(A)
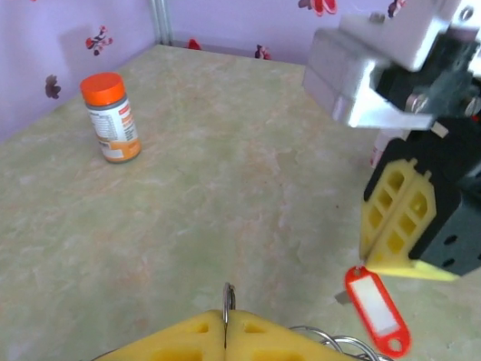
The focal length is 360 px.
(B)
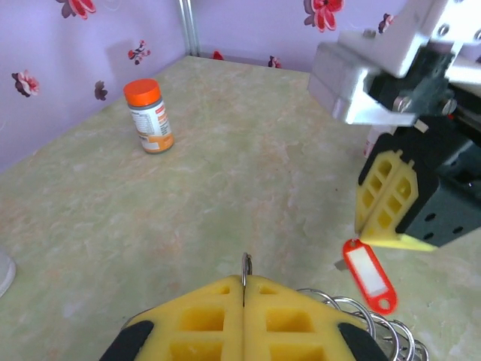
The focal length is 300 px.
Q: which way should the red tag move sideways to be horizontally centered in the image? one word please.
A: left
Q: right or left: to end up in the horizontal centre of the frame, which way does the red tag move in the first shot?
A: left
